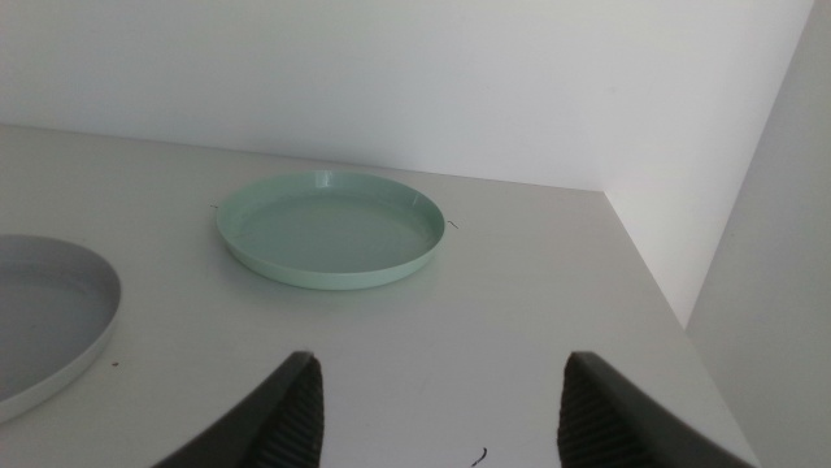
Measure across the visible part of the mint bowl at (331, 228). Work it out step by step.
Physical span ≈ 17.9 cm
Edges: (218, 230), (444, 230)
Span in the image = 444 - 218 = 226 px
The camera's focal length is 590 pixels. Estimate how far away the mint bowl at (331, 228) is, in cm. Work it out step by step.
Distance = focal length × physical span / span in the image = 590 × 17.9 / 226 = 46.7 cm
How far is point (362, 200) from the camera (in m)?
0.554
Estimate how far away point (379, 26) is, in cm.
57.6
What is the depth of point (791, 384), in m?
0.525
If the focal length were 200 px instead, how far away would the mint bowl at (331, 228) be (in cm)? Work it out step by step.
Distance = focal length × physical span / span in the image = 200 × 17.9 / 226 = 15.8 cm
